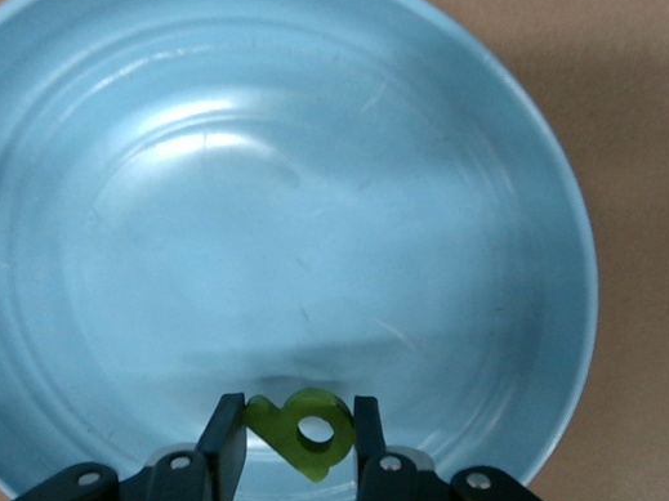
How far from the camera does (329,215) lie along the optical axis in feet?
0.495

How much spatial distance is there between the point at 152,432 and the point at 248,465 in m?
0.036

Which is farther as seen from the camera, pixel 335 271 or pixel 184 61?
pixel 335 271

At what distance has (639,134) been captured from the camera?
0.467 ft

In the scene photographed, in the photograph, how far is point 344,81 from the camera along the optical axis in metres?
0.136

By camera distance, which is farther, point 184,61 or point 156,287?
point 156,287

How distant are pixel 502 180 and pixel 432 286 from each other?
39 mm

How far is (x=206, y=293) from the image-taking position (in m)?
0.161

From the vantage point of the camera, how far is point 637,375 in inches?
6.54

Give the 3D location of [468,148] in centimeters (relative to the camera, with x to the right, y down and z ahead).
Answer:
(3.7, -2.8, 13.8)

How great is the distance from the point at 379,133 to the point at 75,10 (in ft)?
0.271

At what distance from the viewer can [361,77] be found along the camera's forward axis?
5.31 inches

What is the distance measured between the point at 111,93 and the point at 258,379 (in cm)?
10.0

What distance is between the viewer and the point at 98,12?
122mm

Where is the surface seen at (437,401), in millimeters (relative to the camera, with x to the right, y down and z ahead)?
(35, 51, 168)

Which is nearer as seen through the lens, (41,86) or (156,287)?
(41,86)

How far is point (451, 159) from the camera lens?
0.141m

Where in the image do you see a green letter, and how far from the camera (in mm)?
[299,430], 154 mm
